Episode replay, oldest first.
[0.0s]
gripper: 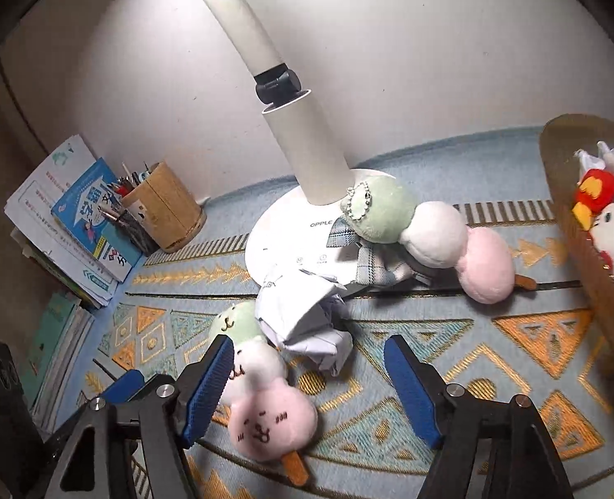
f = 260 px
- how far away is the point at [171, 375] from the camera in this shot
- 189 millimeters
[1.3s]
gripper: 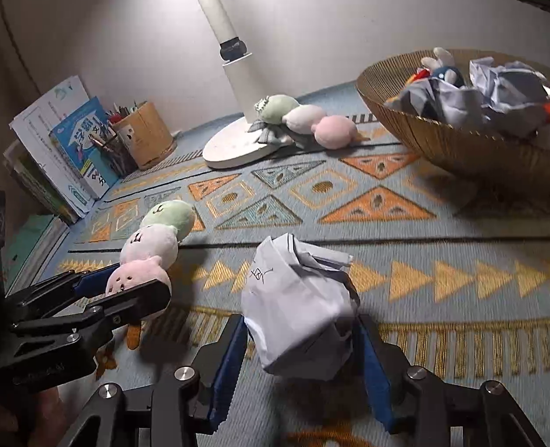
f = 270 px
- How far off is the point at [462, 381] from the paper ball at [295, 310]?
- 89 millimeters
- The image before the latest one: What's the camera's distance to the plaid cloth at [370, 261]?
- 146 millimeters
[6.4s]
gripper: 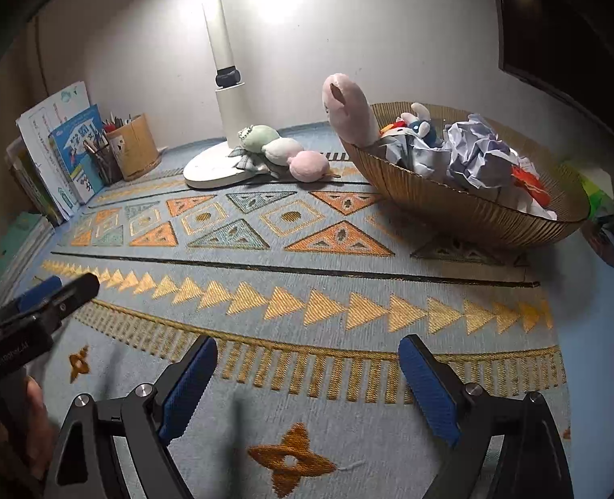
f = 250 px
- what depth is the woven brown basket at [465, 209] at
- 119 millimeters
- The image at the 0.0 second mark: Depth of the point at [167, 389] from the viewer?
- 69 millimeters
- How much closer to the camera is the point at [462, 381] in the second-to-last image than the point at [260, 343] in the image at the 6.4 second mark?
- 55 millimeters
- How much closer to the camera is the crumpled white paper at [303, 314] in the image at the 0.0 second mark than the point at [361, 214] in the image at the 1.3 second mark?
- 76 millimeters
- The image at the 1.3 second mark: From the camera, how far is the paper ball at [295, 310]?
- 93 millimeters
